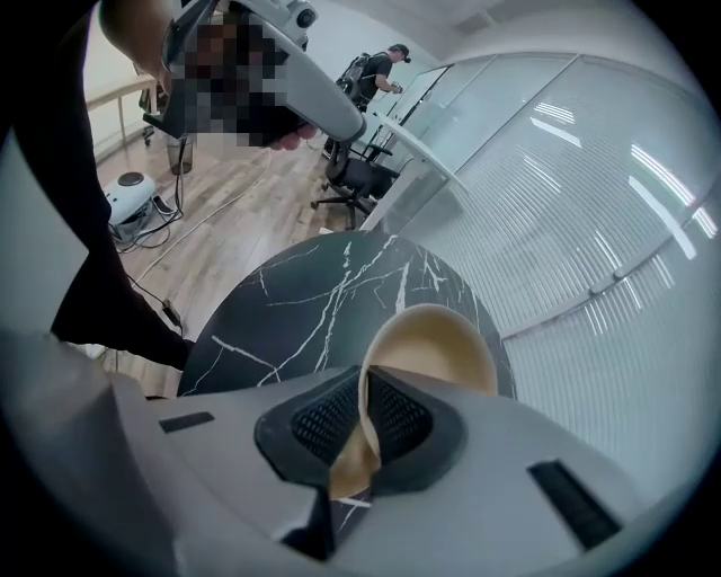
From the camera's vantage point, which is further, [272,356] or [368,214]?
[368,214]

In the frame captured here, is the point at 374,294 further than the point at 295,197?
No

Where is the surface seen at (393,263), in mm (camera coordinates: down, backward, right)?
(-42, -347, 62)

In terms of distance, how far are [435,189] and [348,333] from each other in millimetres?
1407

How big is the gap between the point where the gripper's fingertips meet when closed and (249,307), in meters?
0.138

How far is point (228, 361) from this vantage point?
5.14 inches

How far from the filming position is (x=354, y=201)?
4.741 feet

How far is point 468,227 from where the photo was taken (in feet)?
2.824

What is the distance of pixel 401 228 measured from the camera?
149.6 cm

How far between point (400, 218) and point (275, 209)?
1115 millimetres

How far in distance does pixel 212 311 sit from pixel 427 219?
4.864 feet

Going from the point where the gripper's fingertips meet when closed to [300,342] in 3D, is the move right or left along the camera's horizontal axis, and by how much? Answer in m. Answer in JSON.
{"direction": "left", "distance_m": 0.066}

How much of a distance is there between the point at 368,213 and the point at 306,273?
4.851 ft

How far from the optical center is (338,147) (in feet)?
3.384

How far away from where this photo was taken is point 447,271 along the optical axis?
483 mm

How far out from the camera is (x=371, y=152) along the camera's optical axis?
4.519 feet

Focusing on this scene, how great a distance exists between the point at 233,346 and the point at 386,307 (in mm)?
219

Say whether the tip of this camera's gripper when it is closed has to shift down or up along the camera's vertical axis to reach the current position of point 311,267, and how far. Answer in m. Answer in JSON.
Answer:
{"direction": "up", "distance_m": 0.076}

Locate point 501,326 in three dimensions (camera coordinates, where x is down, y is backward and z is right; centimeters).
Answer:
(17.8, -57.2, 56.8)

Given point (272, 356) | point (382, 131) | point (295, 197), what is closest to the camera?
point (272, 356)

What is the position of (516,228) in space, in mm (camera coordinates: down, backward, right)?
(-255, -602, 704)

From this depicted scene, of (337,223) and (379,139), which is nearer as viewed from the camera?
(337,223)

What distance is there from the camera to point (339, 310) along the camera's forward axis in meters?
0.228

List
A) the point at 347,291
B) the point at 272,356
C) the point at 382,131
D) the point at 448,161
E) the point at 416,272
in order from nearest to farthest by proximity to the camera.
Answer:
1. the point at 272,356
2. the point at 347,291
3. the point at 416,272
4. the point at 448,161
5. the point at 382,131

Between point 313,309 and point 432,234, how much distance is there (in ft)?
3.680

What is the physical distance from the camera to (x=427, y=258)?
445mm

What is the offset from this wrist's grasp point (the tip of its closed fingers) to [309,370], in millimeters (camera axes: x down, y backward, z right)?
(43, -63, -54)
